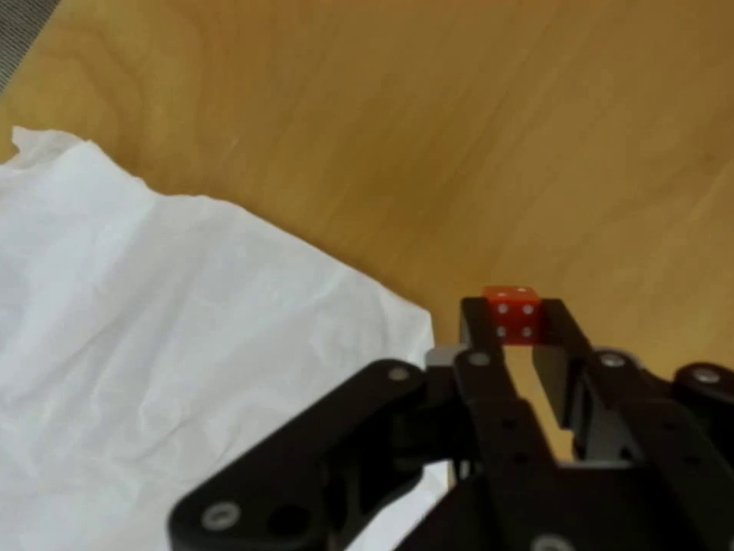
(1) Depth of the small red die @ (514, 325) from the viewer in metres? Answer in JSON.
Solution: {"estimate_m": 0.161}
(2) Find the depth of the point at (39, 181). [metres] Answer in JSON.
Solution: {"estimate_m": 0.185}
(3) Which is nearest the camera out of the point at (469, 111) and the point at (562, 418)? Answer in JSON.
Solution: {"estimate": "point at (562, 418)"}
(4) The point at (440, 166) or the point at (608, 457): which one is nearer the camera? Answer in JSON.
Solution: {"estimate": "point at (608, 457)"}
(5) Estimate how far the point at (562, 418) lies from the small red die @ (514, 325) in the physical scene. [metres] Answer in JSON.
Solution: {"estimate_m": 0.033}
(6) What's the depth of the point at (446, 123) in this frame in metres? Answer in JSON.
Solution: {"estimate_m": 0.189}
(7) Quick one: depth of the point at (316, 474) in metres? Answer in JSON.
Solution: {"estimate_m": 0.091}
